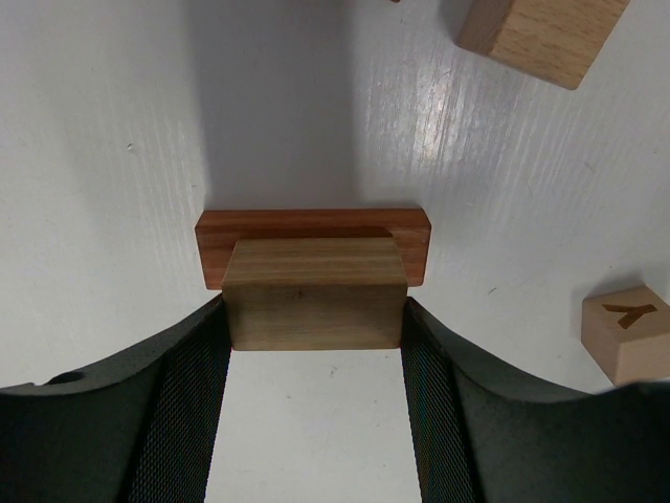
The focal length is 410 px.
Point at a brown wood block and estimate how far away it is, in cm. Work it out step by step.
Pixel: (552, 39)
Endpoints: (459, 44), (603, 44)
Size in the image = 603 - 459 = 144 px
Real size: about 4.0 cm
Depth = focal length * real size / size in the image = 410 * 4.0 / 144 = 11.4 cm
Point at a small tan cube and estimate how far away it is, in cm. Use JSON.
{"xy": [624, 324], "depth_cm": 17.7}
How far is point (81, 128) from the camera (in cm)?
14.4
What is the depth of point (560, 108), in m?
0.146
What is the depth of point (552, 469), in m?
0.049
